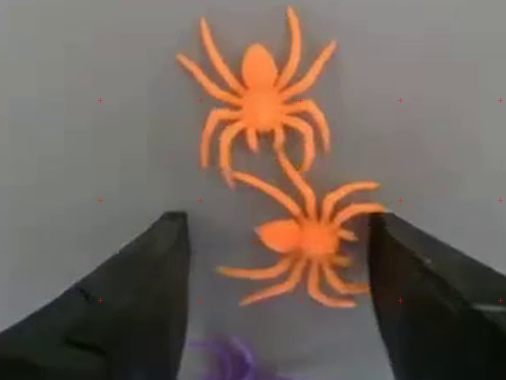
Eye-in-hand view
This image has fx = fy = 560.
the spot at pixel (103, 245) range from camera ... 4.1 in
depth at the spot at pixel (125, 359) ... 2.4 in
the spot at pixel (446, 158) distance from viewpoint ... 4.2 in
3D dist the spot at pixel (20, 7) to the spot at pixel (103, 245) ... 1.8 in
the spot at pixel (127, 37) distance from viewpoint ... 3.9 in
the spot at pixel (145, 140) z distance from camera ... 4.0 in
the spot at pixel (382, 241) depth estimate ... 3.9 in
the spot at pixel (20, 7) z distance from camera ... 3.8 in
